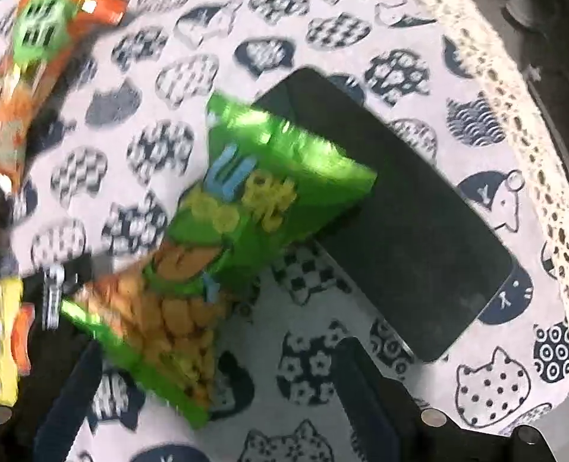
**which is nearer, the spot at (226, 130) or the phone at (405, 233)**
spot at (226, 130)

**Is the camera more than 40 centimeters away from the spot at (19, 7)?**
No.

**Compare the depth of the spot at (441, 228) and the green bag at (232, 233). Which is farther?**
spot at (441, 228)

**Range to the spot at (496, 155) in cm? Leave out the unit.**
18.0

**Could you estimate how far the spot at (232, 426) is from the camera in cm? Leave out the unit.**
14.6

